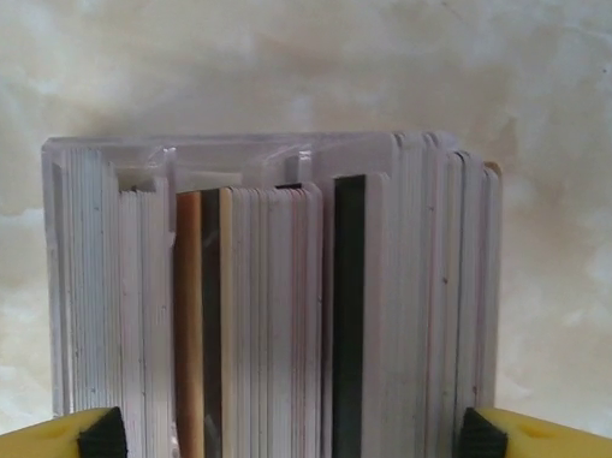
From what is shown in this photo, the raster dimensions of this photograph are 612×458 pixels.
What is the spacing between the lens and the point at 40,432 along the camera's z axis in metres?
0.076

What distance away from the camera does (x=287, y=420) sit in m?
0.101

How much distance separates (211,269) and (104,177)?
0.107 ft

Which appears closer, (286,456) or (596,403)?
(286,456)

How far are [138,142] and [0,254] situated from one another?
63mm

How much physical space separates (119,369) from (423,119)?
0.130 metres

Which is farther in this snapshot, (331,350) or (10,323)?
(10,323)

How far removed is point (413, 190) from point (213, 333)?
0.052 metres

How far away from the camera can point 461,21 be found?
0.568 ft

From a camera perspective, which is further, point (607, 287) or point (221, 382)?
point (607, 287)

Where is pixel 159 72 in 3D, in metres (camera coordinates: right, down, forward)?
(-0.051, -0.054, 0.165)

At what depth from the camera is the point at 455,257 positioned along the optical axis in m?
0.091

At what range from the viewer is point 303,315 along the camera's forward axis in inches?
3.96

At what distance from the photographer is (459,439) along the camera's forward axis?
92 millimetres

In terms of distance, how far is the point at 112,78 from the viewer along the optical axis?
0.164 m

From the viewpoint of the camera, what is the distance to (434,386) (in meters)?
0.091

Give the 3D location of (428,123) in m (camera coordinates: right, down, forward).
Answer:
(0.044, -0.038, 0.173)
